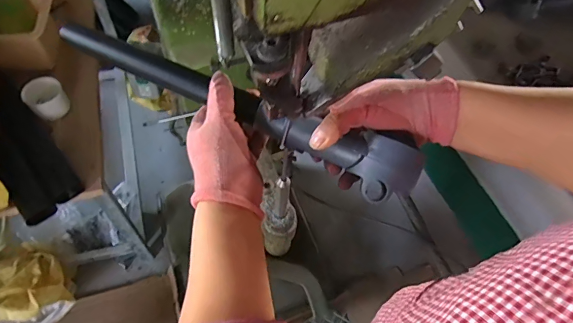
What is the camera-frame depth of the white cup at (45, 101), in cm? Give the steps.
Edges: (34, 78), (57, 119)
Physical size across the line of sight ≈ 8.7 cm
Size in the image = √((57 − 34)² + (119 − 78)²) = 47 px
Focal length ≈ 390 px
Depth = focal length × physical size / size in the image = 390 × 8.7 / 47 = 72.2 cm
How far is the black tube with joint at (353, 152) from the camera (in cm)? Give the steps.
Edges: (61, 38), (423, 157)
Physical size across the line of sight ≈ 37.7 cm
Size in the image = √((423 − 61)² + (157 − 38)²) = 381 px
Depth = focal length × physical size / size in the image = 390 × 37.7 / 381 = 38.6 cm
